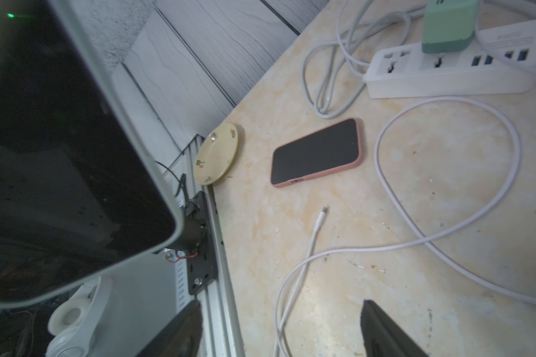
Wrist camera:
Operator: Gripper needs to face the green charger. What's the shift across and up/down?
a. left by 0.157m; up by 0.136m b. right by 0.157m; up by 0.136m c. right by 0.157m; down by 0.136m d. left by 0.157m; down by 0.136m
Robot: b.
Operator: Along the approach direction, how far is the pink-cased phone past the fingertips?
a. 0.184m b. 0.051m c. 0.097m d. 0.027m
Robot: a.
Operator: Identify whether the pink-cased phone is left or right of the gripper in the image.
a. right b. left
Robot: a.
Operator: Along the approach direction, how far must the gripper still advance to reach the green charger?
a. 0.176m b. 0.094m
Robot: a.
